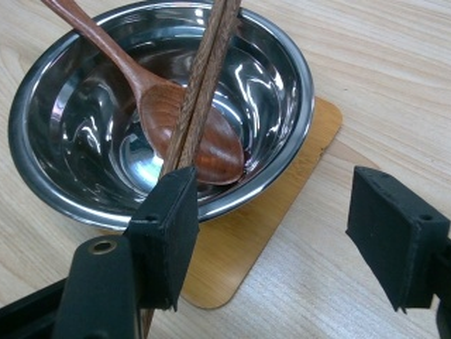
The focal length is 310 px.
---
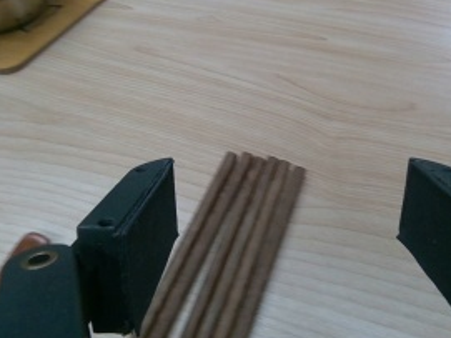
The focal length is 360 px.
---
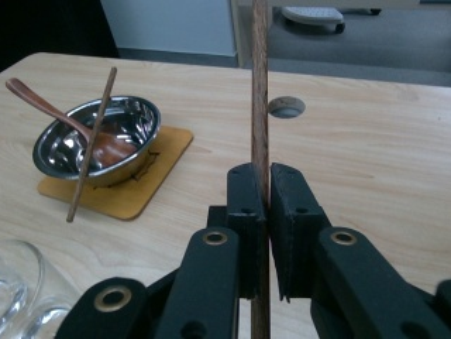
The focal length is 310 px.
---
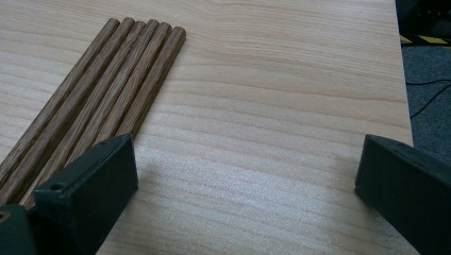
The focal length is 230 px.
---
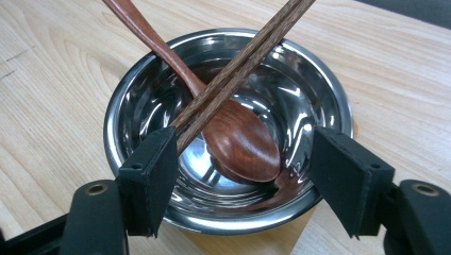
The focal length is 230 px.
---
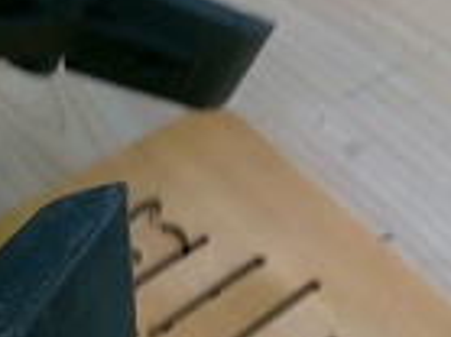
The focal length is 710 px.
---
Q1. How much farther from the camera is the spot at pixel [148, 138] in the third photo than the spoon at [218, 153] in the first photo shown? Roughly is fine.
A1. 15 cm.

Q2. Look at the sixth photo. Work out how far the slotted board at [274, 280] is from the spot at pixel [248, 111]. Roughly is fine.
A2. 8 cm.

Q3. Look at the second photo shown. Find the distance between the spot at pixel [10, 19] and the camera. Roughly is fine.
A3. 30 cm.

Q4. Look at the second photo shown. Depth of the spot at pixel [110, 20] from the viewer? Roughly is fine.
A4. 32 cm.

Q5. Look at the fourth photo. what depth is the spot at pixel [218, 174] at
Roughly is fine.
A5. 10 cm.

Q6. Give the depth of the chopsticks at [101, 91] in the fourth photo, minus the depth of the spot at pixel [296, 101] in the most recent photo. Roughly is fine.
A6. -13 cm.

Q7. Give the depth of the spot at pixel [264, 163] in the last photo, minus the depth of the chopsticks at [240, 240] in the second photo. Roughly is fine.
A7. 3 cm.

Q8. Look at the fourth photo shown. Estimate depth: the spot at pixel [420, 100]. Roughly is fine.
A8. 80 cm.

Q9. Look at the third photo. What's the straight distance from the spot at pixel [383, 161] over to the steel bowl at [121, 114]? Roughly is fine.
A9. 30 cm.

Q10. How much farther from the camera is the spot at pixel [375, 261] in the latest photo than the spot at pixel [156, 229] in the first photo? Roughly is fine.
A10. 11 cm.

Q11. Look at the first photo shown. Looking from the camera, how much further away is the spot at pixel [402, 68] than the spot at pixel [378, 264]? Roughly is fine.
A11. 12 cm.

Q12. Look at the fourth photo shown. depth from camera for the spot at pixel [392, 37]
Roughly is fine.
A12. 14 cm.

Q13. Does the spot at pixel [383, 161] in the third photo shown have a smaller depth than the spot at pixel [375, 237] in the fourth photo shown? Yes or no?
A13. No.

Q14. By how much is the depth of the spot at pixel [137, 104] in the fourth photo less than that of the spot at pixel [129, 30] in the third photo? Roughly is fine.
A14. 167 cm.

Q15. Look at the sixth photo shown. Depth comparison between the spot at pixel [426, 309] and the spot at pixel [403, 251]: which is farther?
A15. The spot at pixel [403, 251].

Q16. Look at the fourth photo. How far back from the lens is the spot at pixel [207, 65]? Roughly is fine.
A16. 13 cm.

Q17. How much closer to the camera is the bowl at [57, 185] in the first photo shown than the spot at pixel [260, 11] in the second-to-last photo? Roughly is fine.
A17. 14 cm.

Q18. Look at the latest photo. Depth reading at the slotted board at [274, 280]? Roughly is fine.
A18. 18 cm.

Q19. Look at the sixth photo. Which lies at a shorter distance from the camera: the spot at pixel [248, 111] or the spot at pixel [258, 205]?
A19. The spot at pixel [258, 205].

